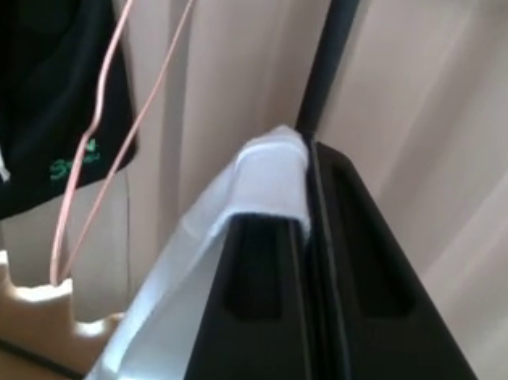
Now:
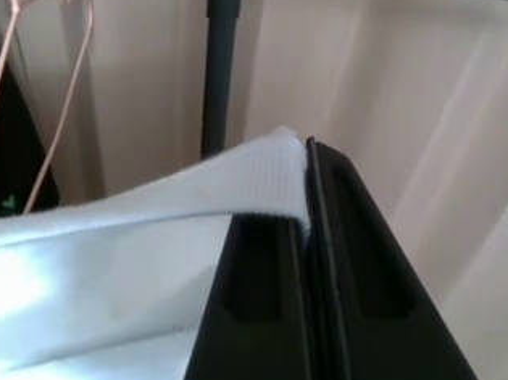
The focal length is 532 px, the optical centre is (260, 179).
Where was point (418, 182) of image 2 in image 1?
[499, 197]
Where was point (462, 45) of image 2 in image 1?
out of view
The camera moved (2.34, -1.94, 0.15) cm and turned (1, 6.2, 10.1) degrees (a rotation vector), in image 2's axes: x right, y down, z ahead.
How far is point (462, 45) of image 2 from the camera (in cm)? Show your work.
Same point in image 1: out of view, so can't triangulate
Estimated depth: about 60.4 cm
